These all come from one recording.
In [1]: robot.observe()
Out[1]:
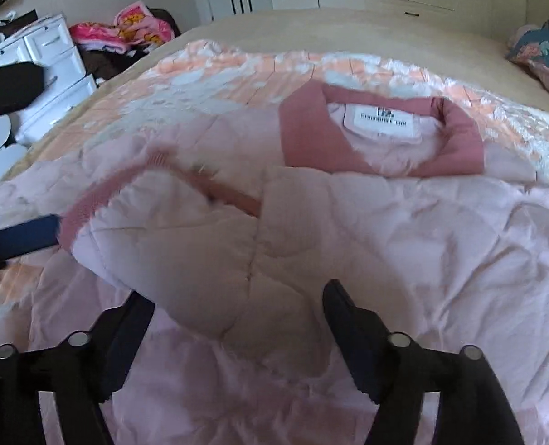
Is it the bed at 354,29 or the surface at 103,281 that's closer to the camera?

surface at 103,281

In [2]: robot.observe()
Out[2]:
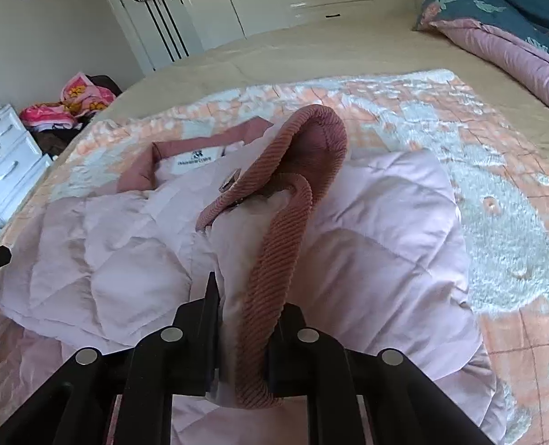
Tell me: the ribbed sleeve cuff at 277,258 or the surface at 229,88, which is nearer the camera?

ribbed sleeve cuff at 277,258

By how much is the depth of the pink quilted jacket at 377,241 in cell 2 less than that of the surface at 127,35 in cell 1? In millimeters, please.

1239

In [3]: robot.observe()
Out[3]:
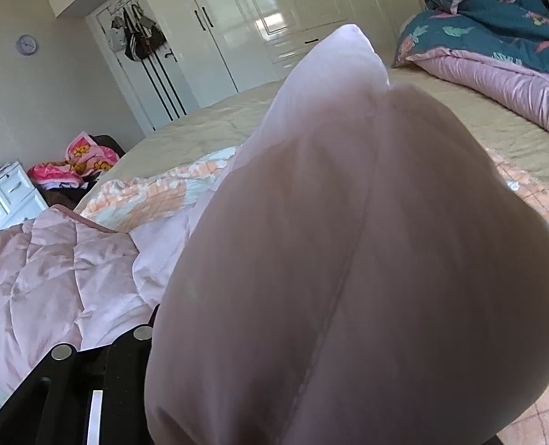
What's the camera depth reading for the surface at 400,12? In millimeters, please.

1805

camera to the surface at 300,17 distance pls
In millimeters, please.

1923

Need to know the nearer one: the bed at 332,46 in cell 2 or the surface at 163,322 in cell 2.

surface at 163,322 in cell 2

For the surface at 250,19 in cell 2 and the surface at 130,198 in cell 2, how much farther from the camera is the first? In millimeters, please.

1671

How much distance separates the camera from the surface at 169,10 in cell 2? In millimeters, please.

2148

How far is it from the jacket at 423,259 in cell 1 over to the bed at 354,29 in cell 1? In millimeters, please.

891

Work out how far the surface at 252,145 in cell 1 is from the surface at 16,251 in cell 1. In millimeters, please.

218

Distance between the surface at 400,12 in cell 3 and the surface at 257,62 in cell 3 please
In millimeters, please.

1470

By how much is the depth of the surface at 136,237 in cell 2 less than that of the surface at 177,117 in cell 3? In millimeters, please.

2796

